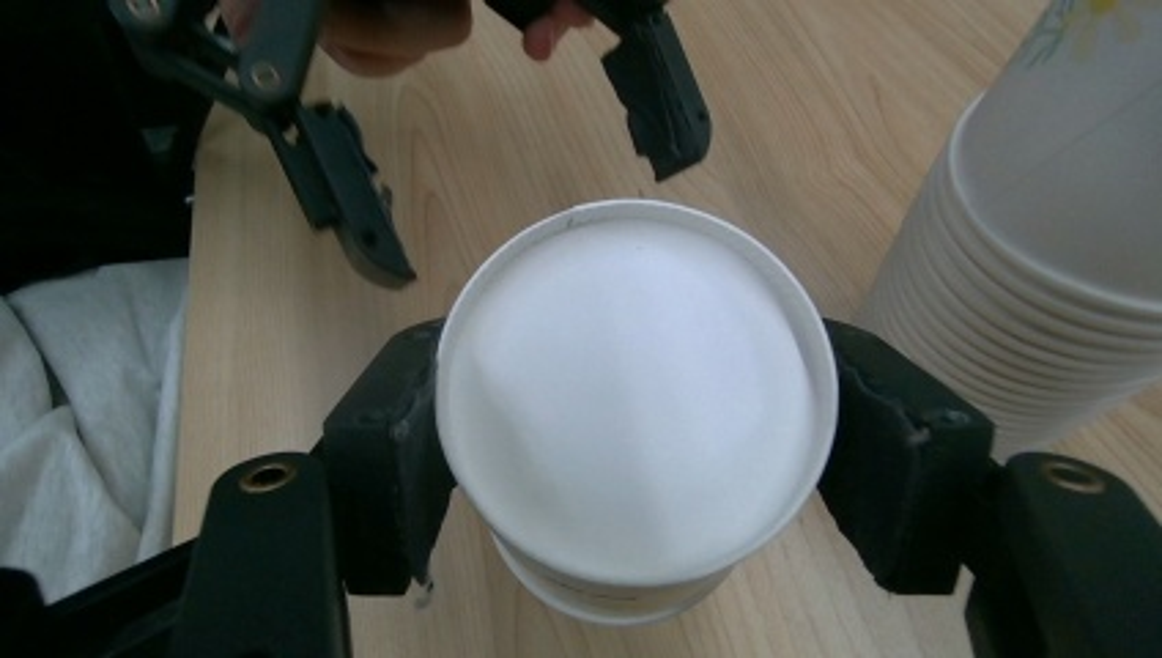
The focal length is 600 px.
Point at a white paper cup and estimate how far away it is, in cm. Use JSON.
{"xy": [634, 376], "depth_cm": 8.2}
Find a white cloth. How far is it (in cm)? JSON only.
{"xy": [91, 324], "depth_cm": 28.6}
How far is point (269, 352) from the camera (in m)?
0.258
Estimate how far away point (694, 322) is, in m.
0.085
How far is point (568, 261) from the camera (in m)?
0.089
